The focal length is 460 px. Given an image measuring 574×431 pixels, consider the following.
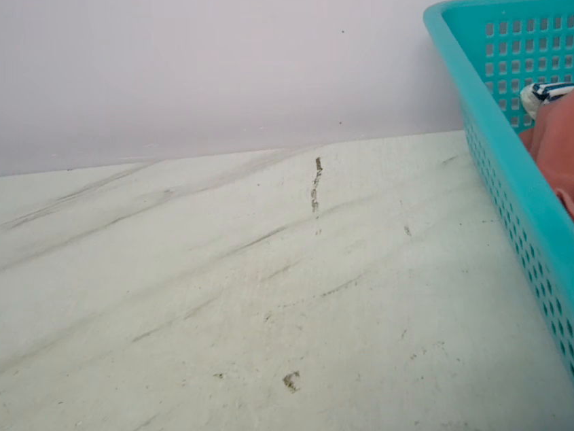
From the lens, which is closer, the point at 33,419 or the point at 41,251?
the point at 33,419

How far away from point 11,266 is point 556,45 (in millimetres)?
412

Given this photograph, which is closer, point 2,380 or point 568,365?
point 568,365

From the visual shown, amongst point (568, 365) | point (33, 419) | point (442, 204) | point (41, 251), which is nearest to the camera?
point (568, 365)

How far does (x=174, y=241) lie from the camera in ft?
1.111

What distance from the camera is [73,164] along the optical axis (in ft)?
1.584

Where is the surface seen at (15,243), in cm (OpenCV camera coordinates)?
(-18.2, 1.7, 37.0)

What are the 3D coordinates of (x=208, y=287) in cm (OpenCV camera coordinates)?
(-4.3, 4.0, 29.5)

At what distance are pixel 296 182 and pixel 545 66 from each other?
0.212m

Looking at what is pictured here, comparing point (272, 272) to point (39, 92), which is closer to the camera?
point (272, 272)

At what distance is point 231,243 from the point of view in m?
0.325

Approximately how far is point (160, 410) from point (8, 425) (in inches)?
2.79

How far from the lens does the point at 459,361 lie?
217 mm

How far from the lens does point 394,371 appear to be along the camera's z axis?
0.222m

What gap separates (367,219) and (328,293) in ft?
0.218

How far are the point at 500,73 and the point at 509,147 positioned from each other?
197 millimetres

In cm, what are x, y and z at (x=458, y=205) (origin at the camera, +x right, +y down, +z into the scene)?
(12.2, -0.7, 30.6)

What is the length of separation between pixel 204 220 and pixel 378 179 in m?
0.131

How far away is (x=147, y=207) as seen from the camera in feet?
1.237

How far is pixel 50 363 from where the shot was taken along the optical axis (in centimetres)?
27.7

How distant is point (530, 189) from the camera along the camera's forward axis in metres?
0.142

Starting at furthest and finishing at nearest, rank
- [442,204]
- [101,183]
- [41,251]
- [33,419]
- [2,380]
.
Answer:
[101,183]
[41,251]
[442,204]
[2,380]
[33,419]

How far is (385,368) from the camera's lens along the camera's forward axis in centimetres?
22.5
